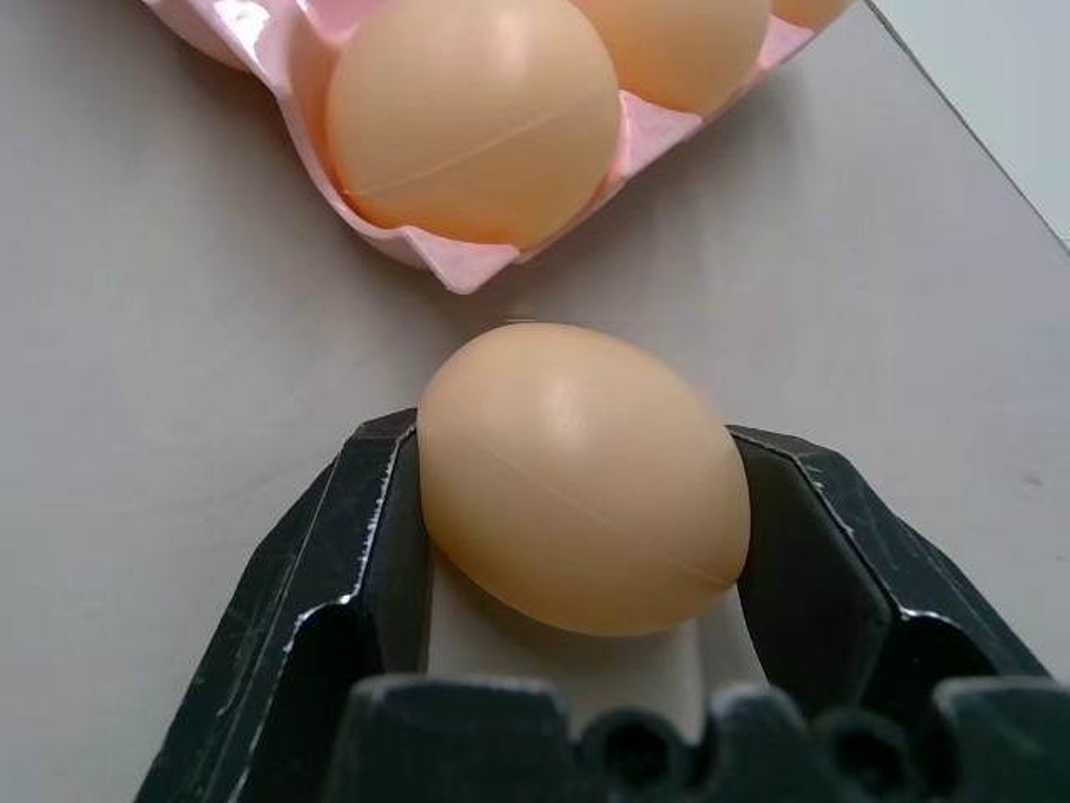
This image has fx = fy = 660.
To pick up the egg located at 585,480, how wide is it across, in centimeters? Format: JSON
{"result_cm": 4.0}
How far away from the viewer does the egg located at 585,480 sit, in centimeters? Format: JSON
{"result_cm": 7.3}
